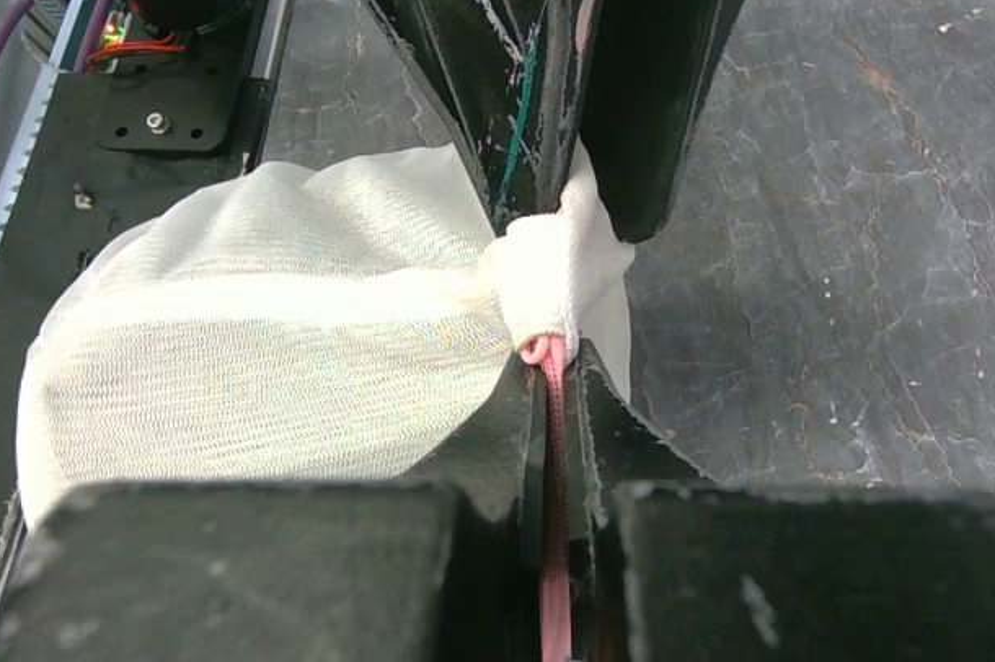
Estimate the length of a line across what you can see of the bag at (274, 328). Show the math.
Real size ≈ 14.5 cm
Edge pixels: (27, 363), (621, 279)
Size in the image = √((621 − 27)² + (363 − 279)²) = 600 px
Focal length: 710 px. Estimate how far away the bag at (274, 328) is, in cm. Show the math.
Distance from the camera = focal length × real size ÷ size in the image = 710 × 14.5 ÷ 600 = 17.2 cm
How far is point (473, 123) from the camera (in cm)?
14.4
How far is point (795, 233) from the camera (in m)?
0.354
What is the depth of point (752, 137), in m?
0.375
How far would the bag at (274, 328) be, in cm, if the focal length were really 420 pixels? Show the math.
Distance from the camera = focal length × real size ÷ size in the image = 420 × 14.5 ÷ 600 = 10.2 cm
